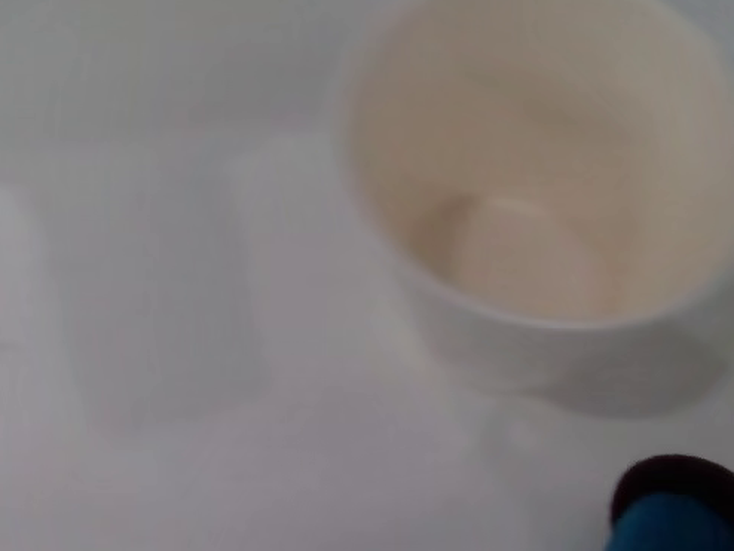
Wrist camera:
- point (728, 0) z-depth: 27 centimeters.
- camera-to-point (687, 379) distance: 22 centimeters.
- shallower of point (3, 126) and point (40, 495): Point (40, 495).
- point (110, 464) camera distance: 21 centimeters.
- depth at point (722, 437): 21 centimeters.
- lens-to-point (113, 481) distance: 20 centimeters.
